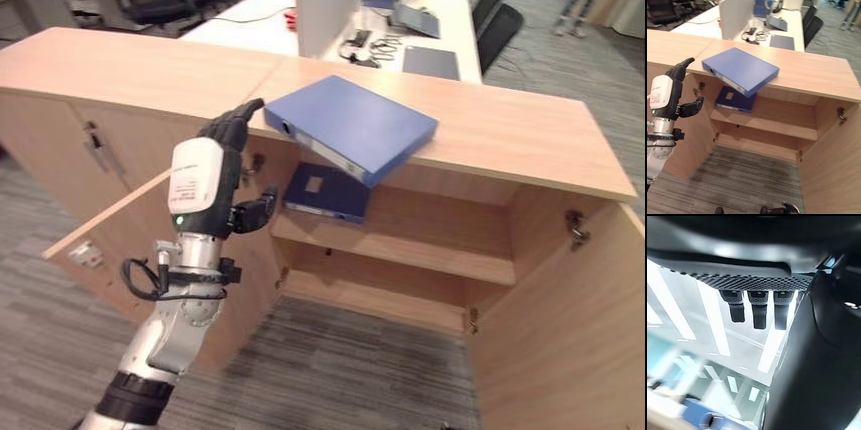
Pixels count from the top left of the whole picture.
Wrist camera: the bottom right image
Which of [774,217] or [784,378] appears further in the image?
[784,378]

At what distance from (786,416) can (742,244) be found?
0.217 feet

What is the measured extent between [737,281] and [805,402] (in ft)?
0.206

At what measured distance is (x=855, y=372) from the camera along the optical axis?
5.3 centimetres

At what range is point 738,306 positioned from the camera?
174mm

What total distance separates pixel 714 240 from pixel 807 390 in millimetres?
57

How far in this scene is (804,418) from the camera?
2.65 inches

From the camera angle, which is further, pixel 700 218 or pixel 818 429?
pixel 818 429

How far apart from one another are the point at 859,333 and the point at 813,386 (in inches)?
0.98

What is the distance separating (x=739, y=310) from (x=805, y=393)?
0.429 ft

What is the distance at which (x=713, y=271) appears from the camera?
0.216 feet

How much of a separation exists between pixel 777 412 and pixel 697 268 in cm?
6.5

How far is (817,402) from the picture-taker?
62mm

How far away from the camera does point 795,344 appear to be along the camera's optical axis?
0.064 metres

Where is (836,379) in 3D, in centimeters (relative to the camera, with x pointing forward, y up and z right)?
(5.6, -1.9, 2.8)

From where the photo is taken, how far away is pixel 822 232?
43 mm

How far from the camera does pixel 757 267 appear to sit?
0.060 m

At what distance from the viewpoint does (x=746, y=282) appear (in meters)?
0.090

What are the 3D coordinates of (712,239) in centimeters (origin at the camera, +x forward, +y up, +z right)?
(4.8, 2.3, -1.1)

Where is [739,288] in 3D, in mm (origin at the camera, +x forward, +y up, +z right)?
(104, 21, -8)
